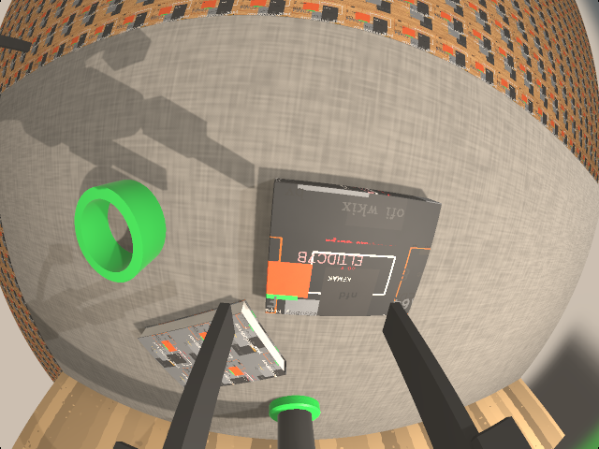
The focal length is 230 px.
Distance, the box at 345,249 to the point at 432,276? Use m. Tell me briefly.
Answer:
About 0.143 m.
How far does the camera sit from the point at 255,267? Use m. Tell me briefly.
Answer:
Depth: 0.238 m.
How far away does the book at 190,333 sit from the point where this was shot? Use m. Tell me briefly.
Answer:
Its depth is about 0.232 m.
